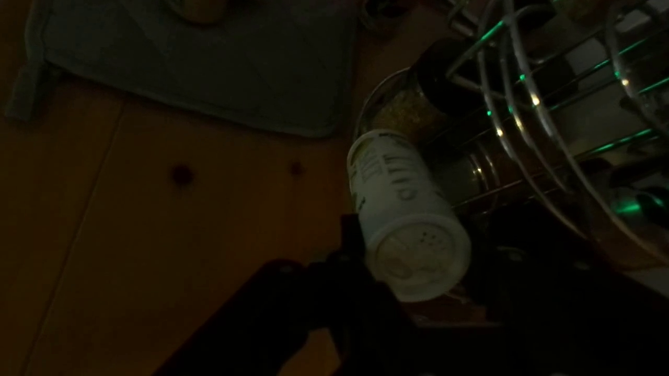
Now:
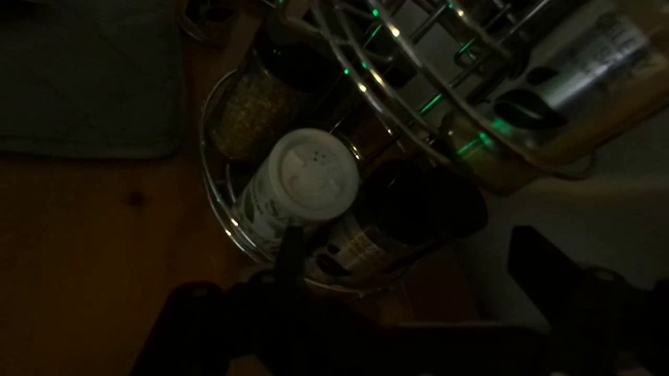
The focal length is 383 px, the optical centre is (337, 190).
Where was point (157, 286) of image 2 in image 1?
[297, 242]
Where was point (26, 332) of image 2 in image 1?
[212, 252]
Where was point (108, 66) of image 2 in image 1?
[296, 53]
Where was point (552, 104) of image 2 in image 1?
out of view
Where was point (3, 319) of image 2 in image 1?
[201, 238]
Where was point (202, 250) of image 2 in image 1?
[334, 222]
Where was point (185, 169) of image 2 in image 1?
[335, 151]
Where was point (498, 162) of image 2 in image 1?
[617, 241]
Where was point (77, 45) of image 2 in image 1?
[277, 34]
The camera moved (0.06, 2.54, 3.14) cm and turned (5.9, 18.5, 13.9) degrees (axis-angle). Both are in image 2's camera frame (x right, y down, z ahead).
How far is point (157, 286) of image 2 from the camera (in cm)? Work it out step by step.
Match in image 1: (297, 242)
Lens distortion: small
With the camera's turn undone = (297, 242) rotated by (-5.9, -18.5, -13.9) degrees = (183, 314)
Disparity in y = 314 - 286 = 28 px
Pixels from centre = 314 - 190 = 124 px
Depth = (focal length × move down - pixels from centre × move ahead) / disparity = (383 × 2.54 - 124 × 3.14) / 28 = (972.82 - 389.36) / 28 = 583.46 / 28 = 20.8 cm
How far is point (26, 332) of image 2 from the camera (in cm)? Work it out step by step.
Match in image 1: (212, 252)
Lens distortion: small
With the camera's turn undone = (212, 252) rotated by (-5.9, -18.5, -13.9) degrees = (77, 360)
Disparity in x = 77 - 26 = 51 px
Pixels from centre = 77 - 337 = -260 px
Depth = (focal length × move right - pixels from centre × move ahead) / disparity = (383 × 0.06 - (-260) × 3.14) / 51 = (22.98 - (-816.4)) / 51 = 839.38 / 51 = 16.5 cm
